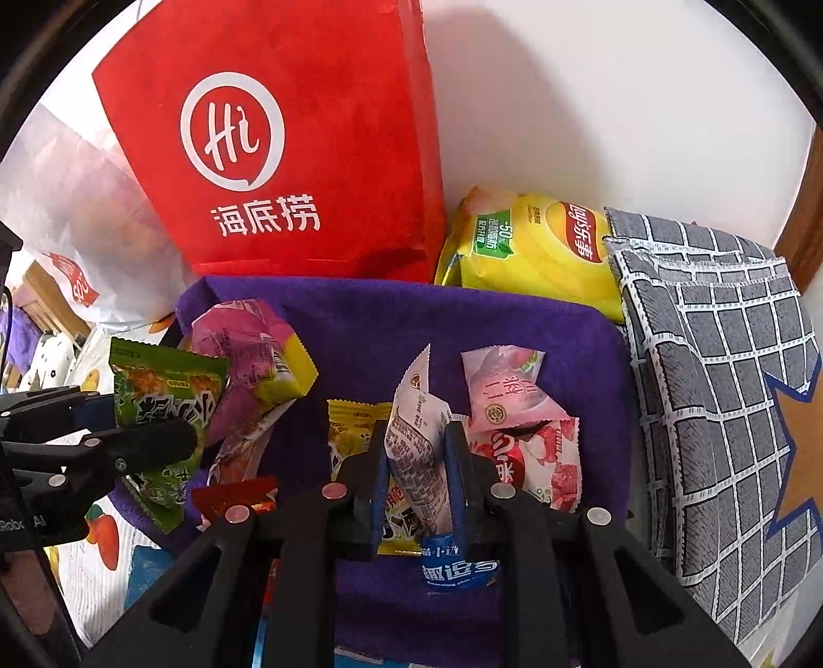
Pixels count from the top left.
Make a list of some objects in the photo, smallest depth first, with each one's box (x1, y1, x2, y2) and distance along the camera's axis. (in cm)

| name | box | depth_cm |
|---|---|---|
| blue snack packet | [421, 533, 499, 589] | 10.7 |
| yellow snack packet | [328, 400, 422, 556] | 13.1 |
| red snack packet | [467, 418, 582, 512] | 13.8 |
| pink candy packet | [191, 299, 317, 445] | 15.4 |
| pink candy packet | [461, 345, 570, 432] | 15.8 |
| yellow snack packet | [435, 187, 623, 323] | 20.4 |
| purple cloth bin | [112, 277, 632, 668] | 21.7 |

